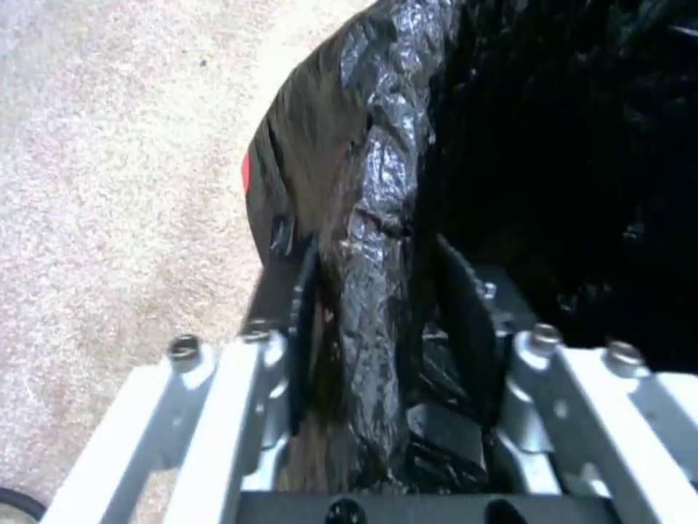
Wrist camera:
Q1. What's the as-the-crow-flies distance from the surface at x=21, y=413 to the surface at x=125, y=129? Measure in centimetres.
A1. About 23.4 cm.

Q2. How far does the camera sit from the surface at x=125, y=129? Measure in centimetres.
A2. Somewhere near 39.9 cm.

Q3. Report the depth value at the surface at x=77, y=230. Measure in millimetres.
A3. Depth: 357 mm.

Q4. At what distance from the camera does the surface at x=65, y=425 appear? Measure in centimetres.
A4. 30.8 cm, roughly.

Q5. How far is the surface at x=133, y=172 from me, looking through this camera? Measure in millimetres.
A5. The surface at x=133, y=172 sits about 387 mm away.

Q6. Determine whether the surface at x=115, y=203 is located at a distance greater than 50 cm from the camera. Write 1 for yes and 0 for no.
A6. 0

